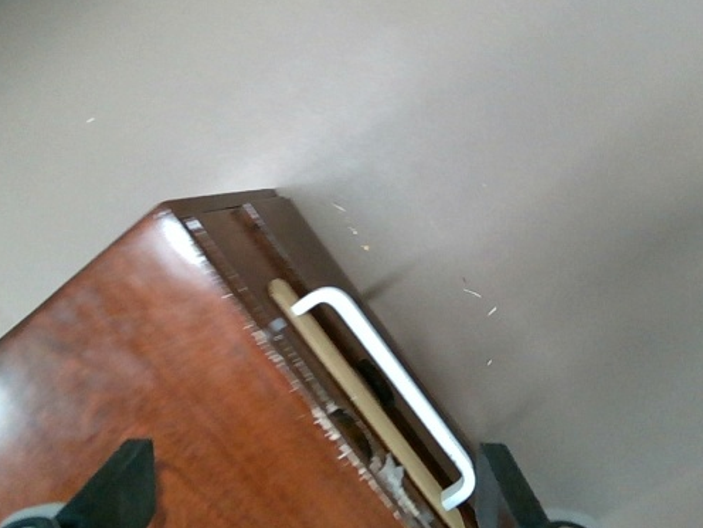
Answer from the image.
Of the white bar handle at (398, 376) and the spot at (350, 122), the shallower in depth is the white bar handle at (398, 376).
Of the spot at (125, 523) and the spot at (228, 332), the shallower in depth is the spot at (125, 523).
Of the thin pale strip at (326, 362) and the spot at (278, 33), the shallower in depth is the thin pale strip at (326, 362).
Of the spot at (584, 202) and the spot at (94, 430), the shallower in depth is the spot at (94, 430).
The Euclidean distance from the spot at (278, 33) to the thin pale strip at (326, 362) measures 29.9 cm.
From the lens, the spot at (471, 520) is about 38.7 cm away.
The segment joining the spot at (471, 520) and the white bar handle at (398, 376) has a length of 12.9 cm.
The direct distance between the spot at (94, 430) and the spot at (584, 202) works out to 40.3 cm.
